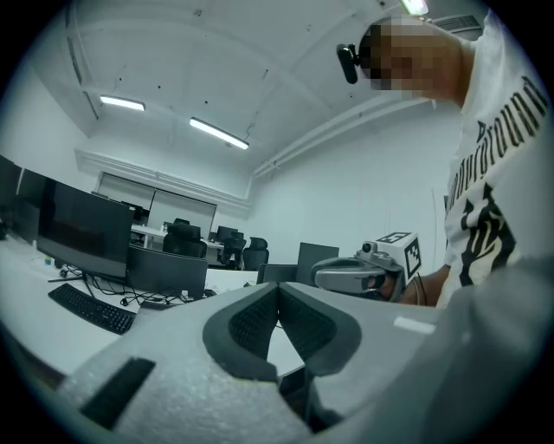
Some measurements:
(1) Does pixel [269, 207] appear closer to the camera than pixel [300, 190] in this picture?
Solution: no
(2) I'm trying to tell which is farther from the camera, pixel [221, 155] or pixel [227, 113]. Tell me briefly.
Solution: pixel [221, 155]
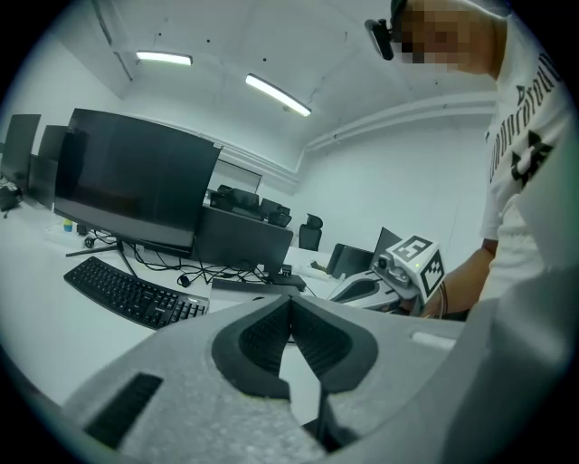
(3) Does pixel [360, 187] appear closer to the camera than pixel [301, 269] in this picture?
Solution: no
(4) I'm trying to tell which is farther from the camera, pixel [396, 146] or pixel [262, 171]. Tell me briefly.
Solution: pixel [262, 171]
